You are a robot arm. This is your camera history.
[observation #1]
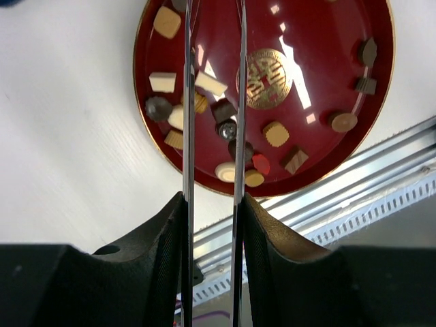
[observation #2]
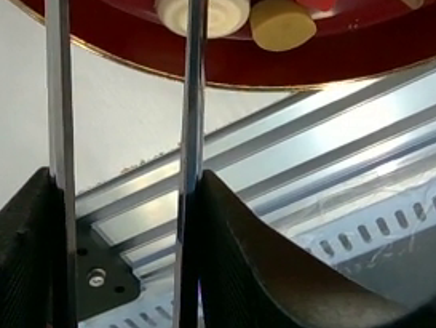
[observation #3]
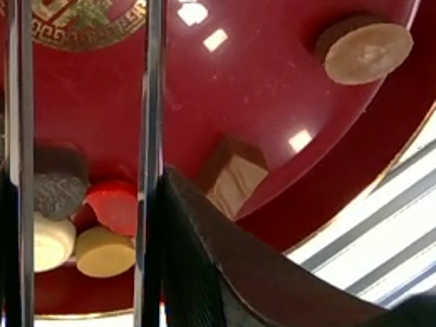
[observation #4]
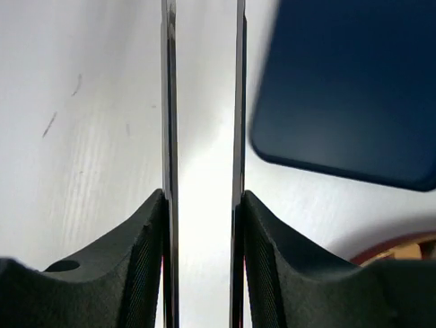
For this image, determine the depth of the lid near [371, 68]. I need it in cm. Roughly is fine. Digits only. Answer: 30
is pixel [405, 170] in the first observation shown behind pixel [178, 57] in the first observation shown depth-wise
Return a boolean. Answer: true
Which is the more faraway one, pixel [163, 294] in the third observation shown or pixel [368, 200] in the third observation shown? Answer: pixel [368, 200] in the third observation shown
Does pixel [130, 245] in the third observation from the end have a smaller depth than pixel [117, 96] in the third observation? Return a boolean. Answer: false
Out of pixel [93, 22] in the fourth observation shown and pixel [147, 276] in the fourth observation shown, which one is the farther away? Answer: pixel [93, 22] in the fourth observation shown
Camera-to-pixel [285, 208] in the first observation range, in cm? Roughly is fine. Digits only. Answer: 40
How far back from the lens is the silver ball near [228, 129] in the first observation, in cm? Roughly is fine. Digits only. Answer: 33
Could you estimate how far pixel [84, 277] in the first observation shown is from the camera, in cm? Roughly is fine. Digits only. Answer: 4
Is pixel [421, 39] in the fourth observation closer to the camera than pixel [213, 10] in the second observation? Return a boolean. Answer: false
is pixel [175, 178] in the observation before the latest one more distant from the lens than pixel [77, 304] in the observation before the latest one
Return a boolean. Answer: false
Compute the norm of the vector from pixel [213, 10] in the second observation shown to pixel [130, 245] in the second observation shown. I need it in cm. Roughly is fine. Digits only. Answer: 16
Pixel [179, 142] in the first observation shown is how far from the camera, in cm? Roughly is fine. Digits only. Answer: 32
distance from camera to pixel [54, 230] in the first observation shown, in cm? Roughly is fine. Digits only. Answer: 37
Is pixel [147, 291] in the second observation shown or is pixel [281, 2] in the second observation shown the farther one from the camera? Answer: pixel [147, 291] in the second observation shown
